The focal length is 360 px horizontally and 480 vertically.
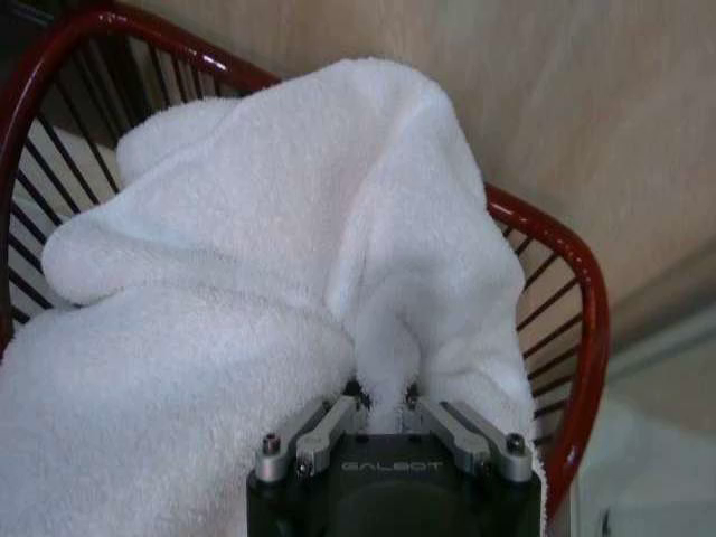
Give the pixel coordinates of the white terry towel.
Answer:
(257,290)

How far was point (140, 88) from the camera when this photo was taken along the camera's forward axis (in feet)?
1.050

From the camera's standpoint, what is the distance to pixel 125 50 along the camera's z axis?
0.977ft
